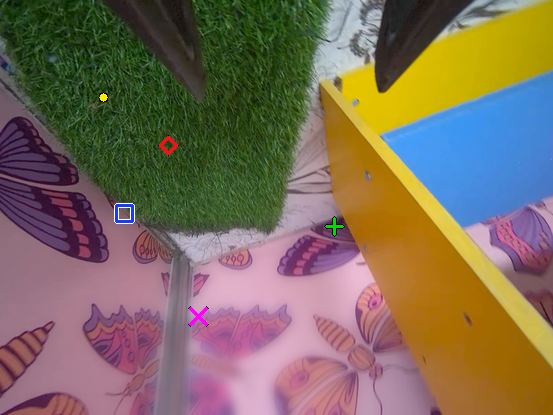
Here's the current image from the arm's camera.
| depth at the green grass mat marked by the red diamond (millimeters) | 283 |
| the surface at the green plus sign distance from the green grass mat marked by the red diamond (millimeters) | 360 |
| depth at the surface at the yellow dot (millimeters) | 245 |
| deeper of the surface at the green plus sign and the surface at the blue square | surface at the green plus sign |
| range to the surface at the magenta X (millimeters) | 459 |
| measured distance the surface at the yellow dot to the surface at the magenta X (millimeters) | 369 |
